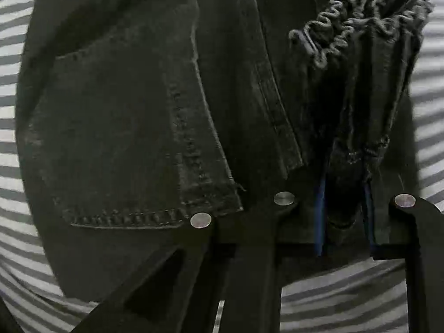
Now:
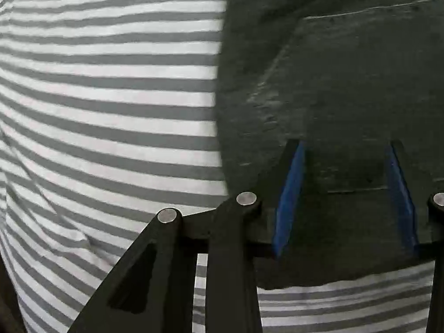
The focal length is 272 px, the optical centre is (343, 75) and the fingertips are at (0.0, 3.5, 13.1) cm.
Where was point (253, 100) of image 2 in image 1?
[27, 139]
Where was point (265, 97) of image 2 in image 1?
[32, 138]
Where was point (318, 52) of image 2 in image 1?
[66, 91]
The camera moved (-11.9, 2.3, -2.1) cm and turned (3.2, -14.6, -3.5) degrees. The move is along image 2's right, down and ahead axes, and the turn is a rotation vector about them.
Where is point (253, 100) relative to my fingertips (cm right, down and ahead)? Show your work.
In image 1: (27, 139)
Lens distortion: too large to triangulate
Depth ≈ 14.5 cm
Right of the camera ≈ -5.0 cm
Down from the camera ≈ 1.4 cm
From the fingertips = (right, down, depth) - fingertips = (-5.0, 1.4, 14.5) - (0.0, 3.5, 13.1) = (-5.0, -2.1, 1.4) cm
Would the fingertips close on that exact spot? no
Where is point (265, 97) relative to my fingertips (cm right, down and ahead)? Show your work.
In image 1: (32, 138)
Lens distortion: too large to triangulate
Depth ≈ 14.6 cm
Right of the camera = (x - centre x) * depth / focal length = (265 - 343) * 14.6 / 272 = -4.2 cm
Down from the camera = (y - centre y) * depth / focal length = (97 - 75) * 14.6 / 272 = 1.2 cm
From the fingertips = (right, down, depth) - fingertips = (-4.2, 1.2, 14.6) - (0.0, 3.5, 13.1) = (-4.2, -2.3, 1.5) cm
Would the fingertips close on that exact spot? no
